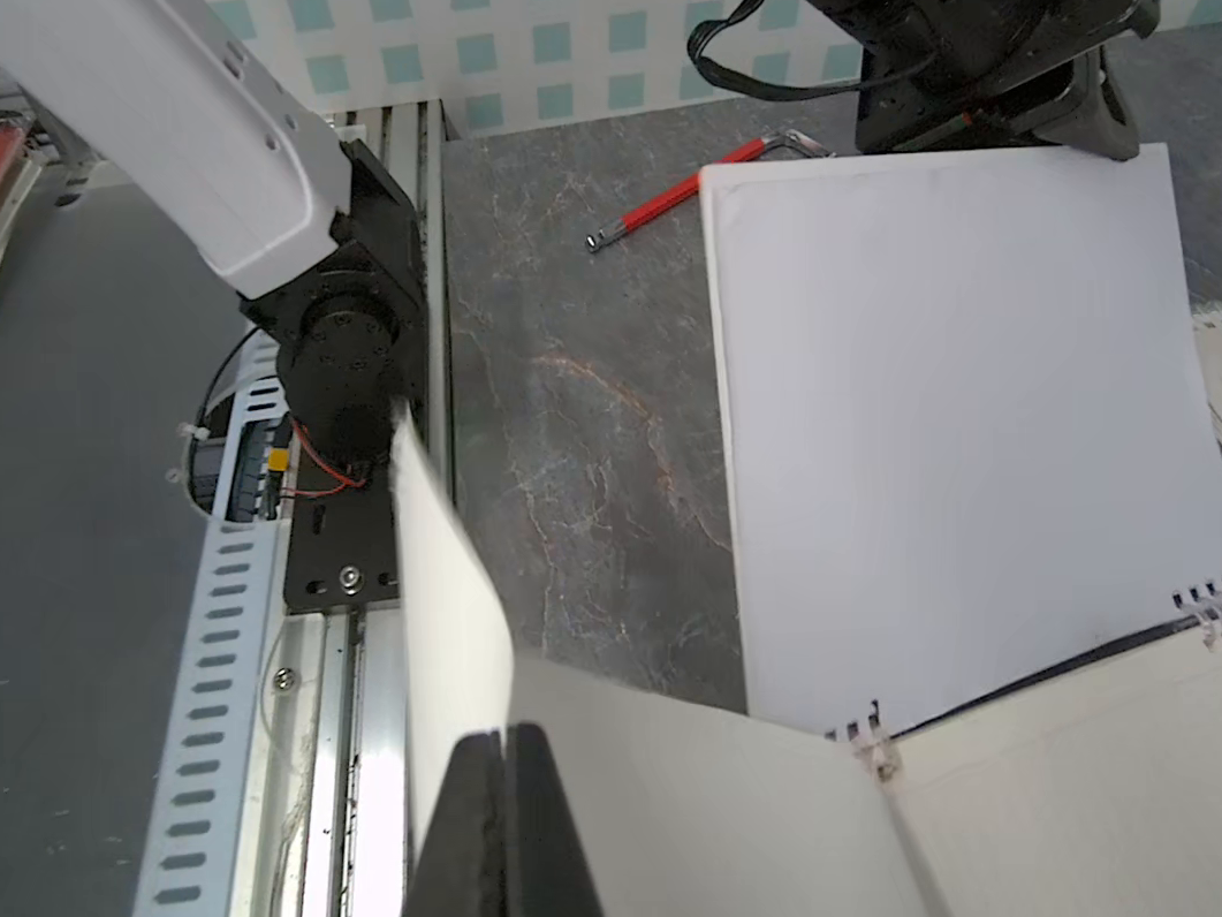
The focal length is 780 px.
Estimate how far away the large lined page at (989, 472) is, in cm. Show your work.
Actual size: about 19.0 cm
Edges: (960, 152), (1009, 684)
Apparent size = sqrt((1009 - 960)^2 + (684 - 152)^2) = 534 px
Distance = focal length * actual size / apparent size = 780 * 19.0 / 534 = 27.8 cm
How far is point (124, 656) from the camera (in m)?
0.376
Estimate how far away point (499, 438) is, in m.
0.434
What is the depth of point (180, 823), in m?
0.326
